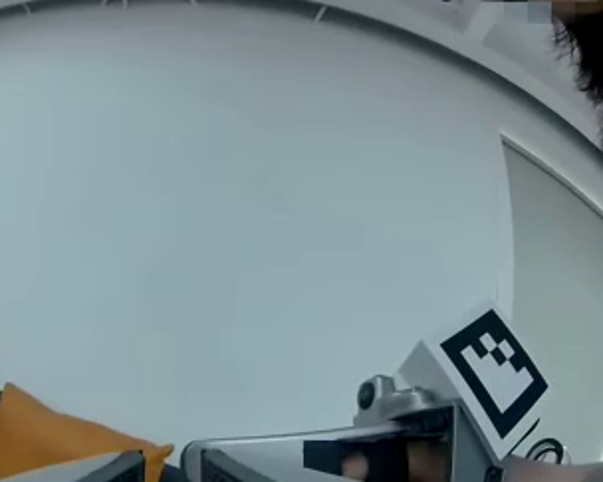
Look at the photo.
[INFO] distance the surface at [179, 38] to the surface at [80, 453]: 1741 mm
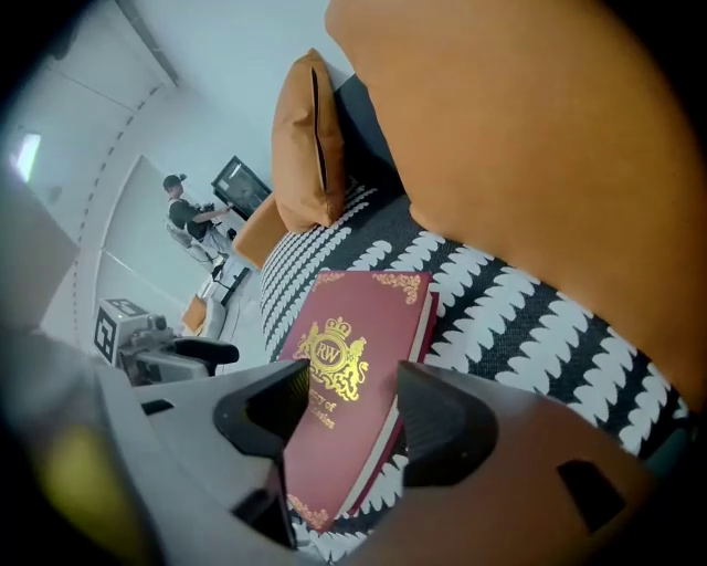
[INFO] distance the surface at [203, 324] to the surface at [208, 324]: 214 mm
